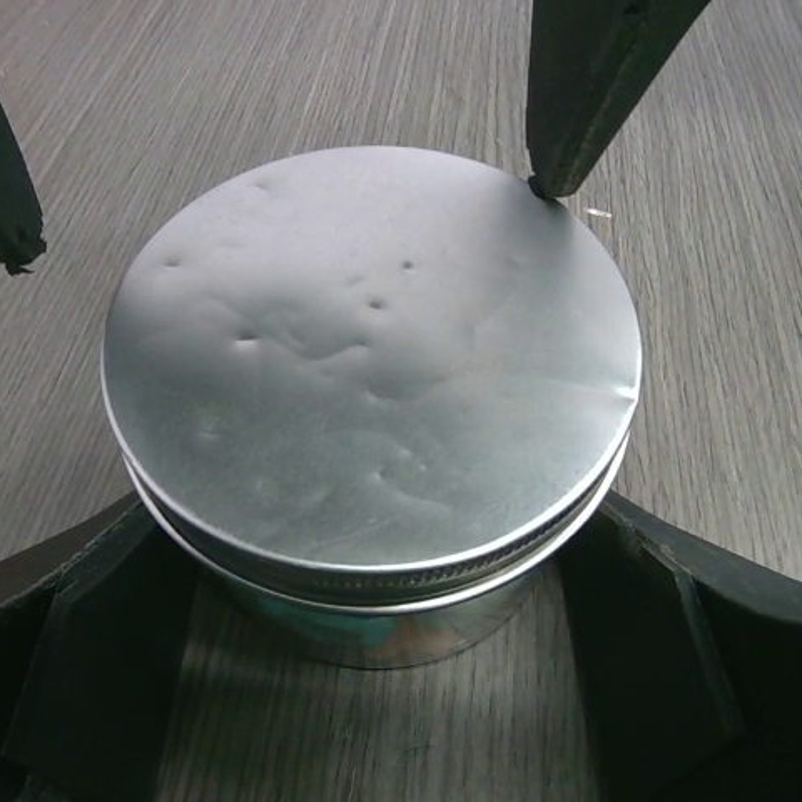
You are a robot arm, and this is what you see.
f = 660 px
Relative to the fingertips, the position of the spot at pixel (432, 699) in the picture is lower.
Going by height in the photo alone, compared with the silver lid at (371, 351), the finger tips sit lower.
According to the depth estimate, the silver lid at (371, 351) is 4 inches from the camera.
